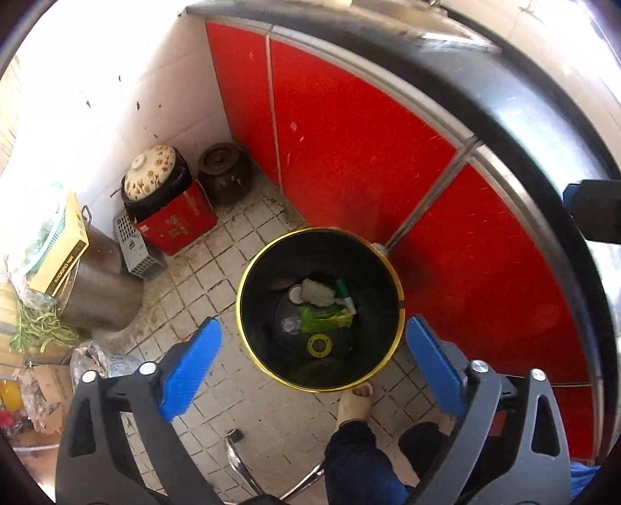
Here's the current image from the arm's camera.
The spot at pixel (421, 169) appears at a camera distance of 10.1 in.
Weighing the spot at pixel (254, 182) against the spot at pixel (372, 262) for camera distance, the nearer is the spot at pixel (372, 262).
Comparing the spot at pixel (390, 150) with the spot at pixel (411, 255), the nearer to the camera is the spot at pixel (390, 150).
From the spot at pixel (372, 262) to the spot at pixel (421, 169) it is 6.6 in.
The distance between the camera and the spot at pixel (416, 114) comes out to 8.1 in.
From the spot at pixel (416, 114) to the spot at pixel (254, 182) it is 33.8 in.
